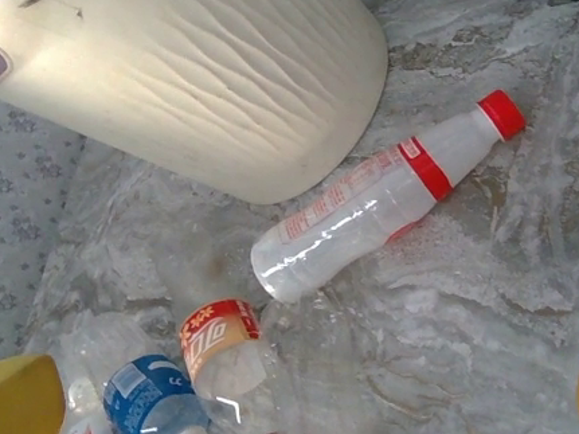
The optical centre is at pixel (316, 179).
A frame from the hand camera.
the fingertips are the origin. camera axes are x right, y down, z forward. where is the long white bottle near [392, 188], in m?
(0.048, -0.029, 0.241)
